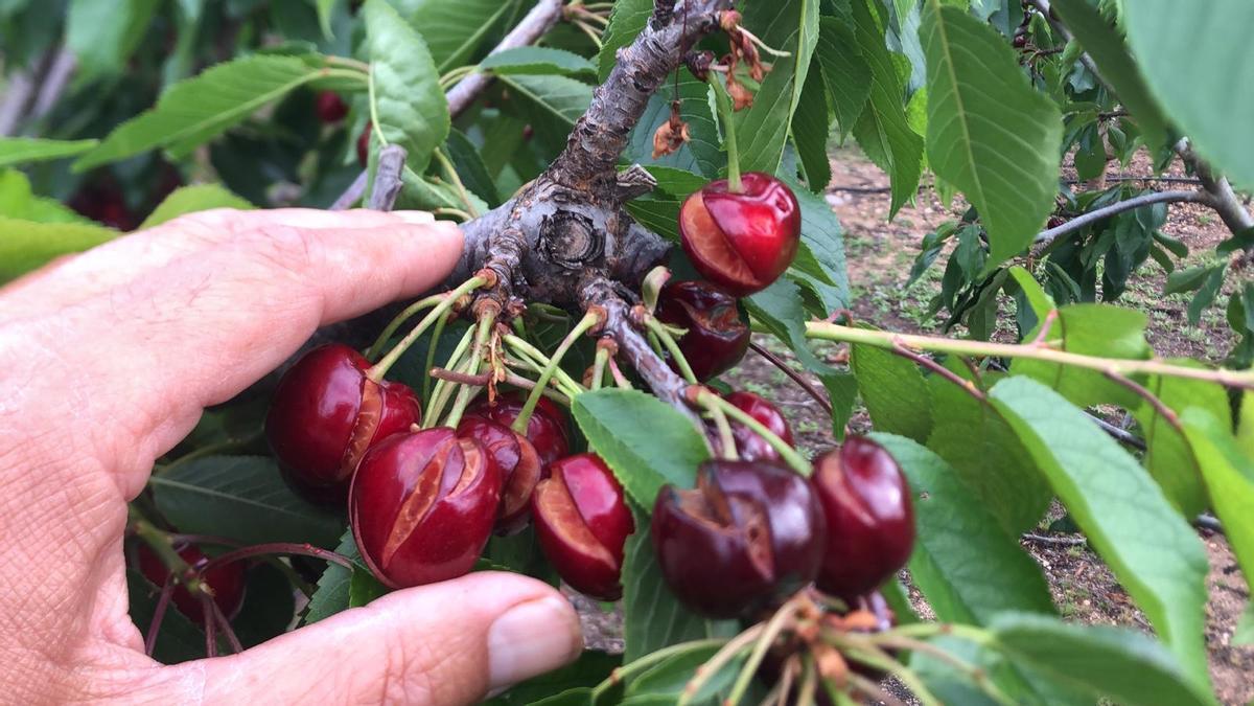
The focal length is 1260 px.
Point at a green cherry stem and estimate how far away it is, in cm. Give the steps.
Pixel: (553, 367)
Edge pixels: (514, 430), (591, 312)
Size in pixels = √((591 − 514)² + (430 − 312)²) = 141 px
Actual size ≈ 2.9 cm
Depth = focal length × actual size ÷ size in pixels = 1260 × 2.9 ÷ 141 = 25.9 cm
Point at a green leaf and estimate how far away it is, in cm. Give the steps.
Pixel: (1117, 513)
Edge pixels: (1017, 377), (1205, 681)
Size in pixels = √((1205 − 1017)² + (681 − 377)²) = 357 px
Actual size ≈ 5.5 cm
Depth = focal length × actual size ÷ size in pixels = 1260 × 5.5 ÷ 357 = 19.4 cm
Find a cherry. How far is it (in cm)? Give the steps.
Pixel: (739, 537)
Edge pixels: (657, 560), (821, 514)
Size in pixels = √((821 − 657)² + (560 − 514)²) = 170 px
Actual size ≈ 2.6 cm
Depth = focal length × actual size ÷ size in pixels = 1260 × 2.6 ÷ 170 = 19.3 cm
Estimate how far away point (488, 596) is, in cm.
24.6
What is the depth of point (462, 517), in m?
0.237
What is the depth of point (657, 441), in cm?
21.4
